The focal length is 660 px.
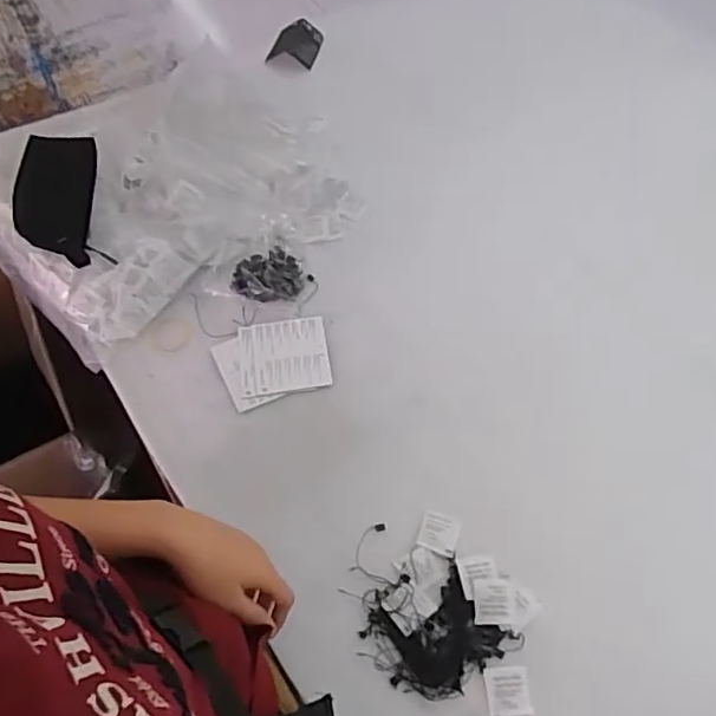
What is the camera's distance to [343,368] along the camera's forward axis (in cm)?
85.1

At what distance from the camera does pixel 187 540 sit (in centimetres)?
49.8

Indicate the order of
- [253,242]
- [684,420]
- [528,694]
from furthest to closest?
[253,242] > [684,420] > [528,694]

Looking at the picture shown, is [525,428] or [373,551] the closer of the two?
[373,551]

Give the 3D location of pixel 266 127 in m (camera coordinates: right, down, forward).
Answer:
(-0.134, -0.338, 0.962)

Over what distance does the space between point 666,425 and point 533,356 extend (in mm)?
168

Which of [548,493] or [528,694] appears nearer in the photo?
[528,694]

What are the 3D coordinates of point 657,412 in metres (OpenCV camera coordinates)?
(0.345, 0.063, 0.760)

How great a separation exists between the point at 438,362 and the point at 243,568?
1.307 feet

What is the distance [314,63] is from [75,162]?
1.442 feet

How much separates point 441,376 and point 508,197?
41.8cm

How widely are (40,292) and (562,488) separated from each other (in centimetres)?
70.4

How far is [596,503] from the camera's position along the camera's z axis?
786 mm

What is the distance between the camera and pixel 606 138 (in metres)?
1.005

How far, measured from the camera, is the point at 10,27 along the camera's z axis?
3.873ft

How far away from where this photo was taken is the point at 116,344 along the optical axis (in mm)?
809

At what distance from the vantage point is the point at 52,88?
109.3 centimetres

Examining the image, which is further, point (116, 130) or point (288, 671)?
point (116, 130)

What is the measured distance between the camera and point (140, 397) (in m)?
0.781

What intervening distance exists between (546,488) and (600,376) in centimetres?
15.2

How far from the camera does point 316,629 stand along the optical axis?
2.078 ft

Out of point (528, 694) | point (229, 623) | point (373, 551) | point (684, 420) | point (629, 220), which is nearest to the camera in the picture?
point (229, 623)

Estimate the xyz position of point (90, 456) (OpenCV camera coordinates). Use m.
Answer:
(-0.388, 0.143, 0.943)
